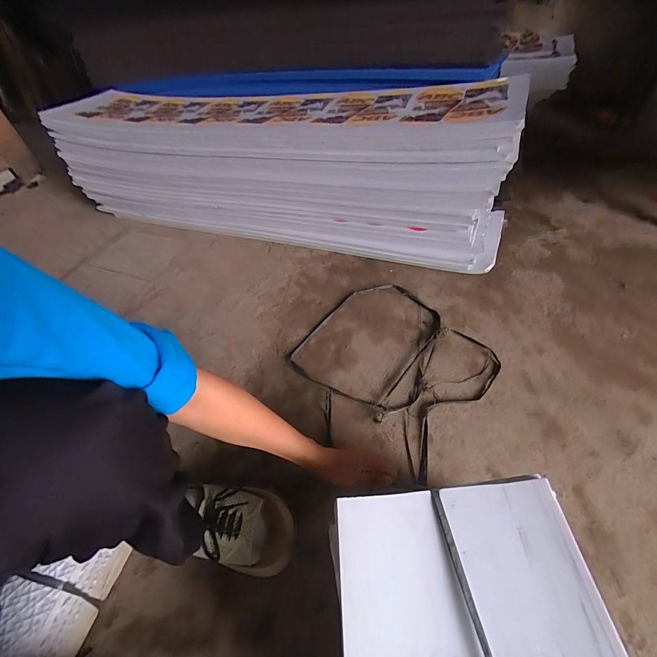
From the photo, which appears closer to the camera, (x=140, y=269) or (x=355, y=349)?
(x=355, y=349)

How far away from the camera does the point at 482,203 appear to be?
27.23 inches

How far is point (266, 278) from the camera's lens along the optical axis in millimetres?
900

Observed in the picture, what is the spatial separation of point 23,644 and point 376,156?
3.023 feet

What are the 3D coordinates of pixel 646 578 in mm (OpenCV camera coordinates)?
(421, 331, 427)

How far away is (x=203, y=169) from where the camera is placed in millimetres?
894

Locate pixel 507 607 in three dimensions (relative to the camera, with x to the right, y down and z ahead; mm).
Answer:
(152, 238, 274)

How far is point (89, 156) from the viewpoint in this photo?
1018 millimetres

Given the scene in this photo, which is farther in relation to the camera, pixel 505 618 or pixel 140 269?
pixel 140 269

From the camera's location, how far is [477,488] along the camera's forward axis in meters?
0.331

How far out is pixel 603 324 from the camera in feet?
2.252

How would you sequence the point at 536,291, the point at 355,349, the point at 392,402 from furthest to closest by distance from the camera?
1. the point at 536,291
2. the point at 355,349
3. the point at 392,402

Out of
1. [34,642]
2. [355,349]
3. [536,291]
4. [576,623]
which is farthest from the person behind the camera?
[536,291]

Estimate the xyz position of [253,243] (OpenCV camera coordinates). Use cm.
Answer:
(-23.4, -26.1, 98.3)

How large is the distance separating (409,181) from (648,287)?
0.617 metres

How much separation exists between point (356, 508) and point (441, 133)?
0.664 metres

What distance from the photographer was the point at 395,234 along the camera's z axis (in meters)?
0.822

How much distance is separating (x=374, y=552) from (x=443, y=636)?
79 millimetres

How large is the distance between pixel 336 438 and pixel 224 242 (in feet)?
2.437

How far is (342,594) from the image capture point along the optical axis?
296 mm

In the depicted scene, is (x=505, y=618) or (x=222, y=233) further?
(x=222, y=233)

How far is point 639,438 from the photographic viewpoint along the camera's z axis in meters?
0.540

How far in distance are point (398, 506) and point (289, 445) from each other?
15.0 cm
